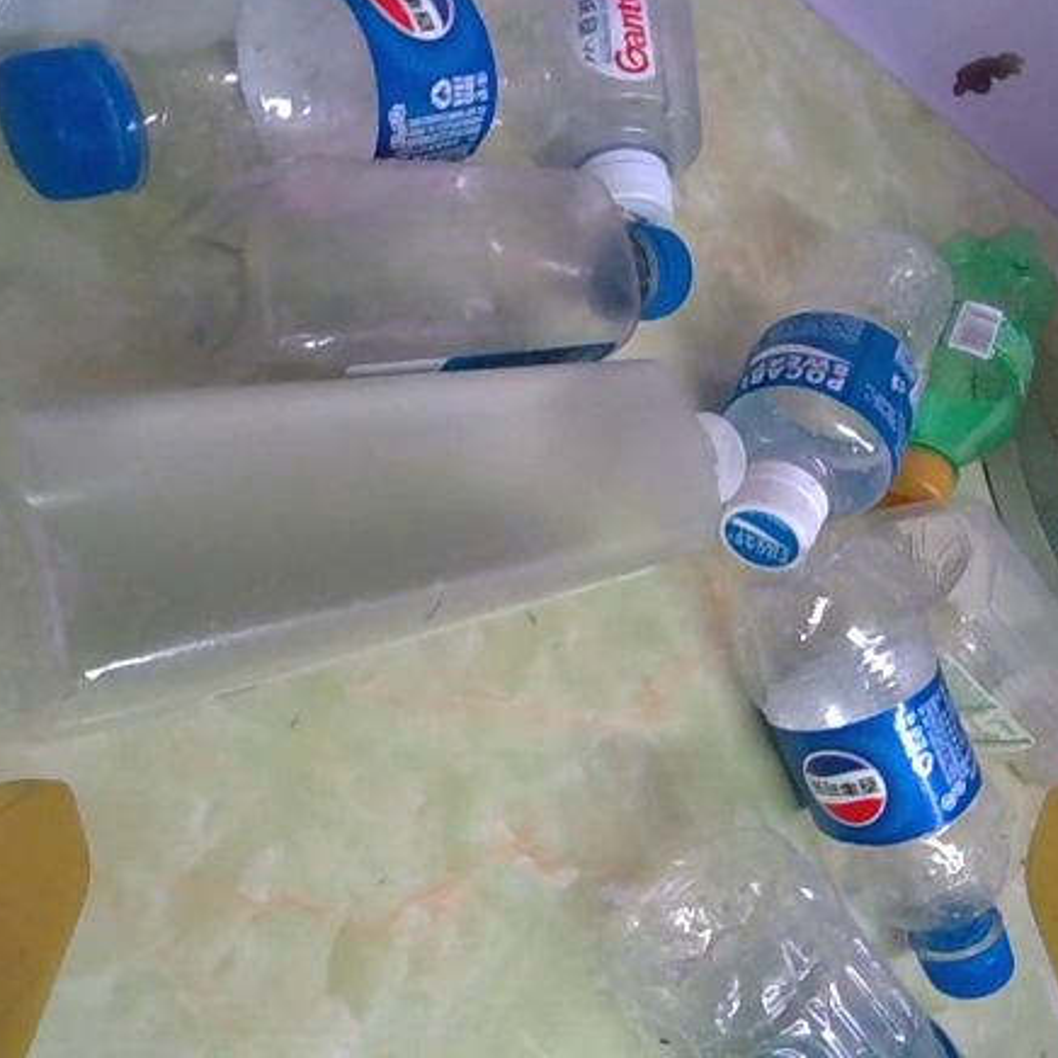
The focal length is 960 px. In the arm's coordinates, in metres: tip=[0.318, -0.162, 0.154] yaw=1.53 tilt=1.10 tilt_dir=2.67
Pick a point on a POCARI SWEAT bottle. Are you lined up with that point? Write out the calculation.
POCARI SWEAT bottle: at (821, 404)
Where the gripper would land if lowered straight down: (124, 836)
Offset right in the image ~ 0.175 m
Offset up in the image ~ 0.138 m
Image right, in the arm's axes = (cos(yaw), sin(yaw)) = (cos(1.53), sin(1.53)) = (0.041, 0.999)
Image up, in the arm's axes = (-sin(yaw), cos(yaw)) = (-0.999, 0.041)
Move = offset right * image right + offset up * image up = 0.175 * (0.041, 0.999) + 0.138 * (-0.999, 0.041) = (-0.131, 0.180) m
New position = tip + move = (0.318, -0.162) + (-0.131, 0.180) = (0.187, 0.018) m
Length of the move = sqrt((-0.131)**2 + 0.180**2) = 0.223 m
Lined up (within 0.02 m)? 0.223 >= 0.02, so no
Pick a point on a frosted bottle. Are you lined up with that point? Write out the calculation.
Frosted bottle: at (173, 547)
Where the gripper would land if lowered straight down: (124, 836)
Offset right in the image ~ -0.018 m, after correcting for the viewing angle (in raw pixels, the point is right of the landing spot)
Offset up in the image ~ 0.042 m
Image right, in the arm's axes = (cos(yaw), sin(yaw)) = (cos(1.53), sin(1.53)) = (0.041, 0.999)
Image up, in the arm's axes = (-sin(yaw), cos(yaw)) = (-0.999, 0.041)
Move = offset right * image right + offset up * image up = -0.018 * (0.041, 0.999) + 0.042 * (-0.999, 0.041) = (-0.043, -0.016) m
New position = tip + move = (0.318, -0.162) + (-0.043, -0.016) = (0.275, -0.178) m
Length of the move = sqrt((-0.043)**2 + (-0.016)**2) = 0.046 m
Lined up (within 0.02 m)? 0.046 >= 0.02, so no
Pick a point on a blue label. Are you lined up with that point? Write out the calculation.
Blue label: at (433, 57)
Where the gripper would land if lowered straight down: (124, 836)
Offset right in the image ~ 0.020 m
Offset up in the image ~ 0.180 m
Image right, in the arm's axes = (cos(yaw), sin(yaw)) = (cos(1.53), sin(1.53)) = (0.041, 0.999)
Image up, in the arm's axes = (-sin(yaw), cos(yaw)) = (-0.999, 0.041)
Move = offset right * image right + offset up * image up = 0.020 * (0.041, 0.999) + 0.180 * (-0.999, 0.041) = (-0.179, 0.027) m
New position = tip + move = (0.318, -0.162) + (-0.179, 0.027) = (0.139, -0.135) m
Length of the move = sqrt((-0.179)**2 + 0.027**2) = 0.181 m
Lined up (within 0.02 m)? 0.181 >= 0.02, so no
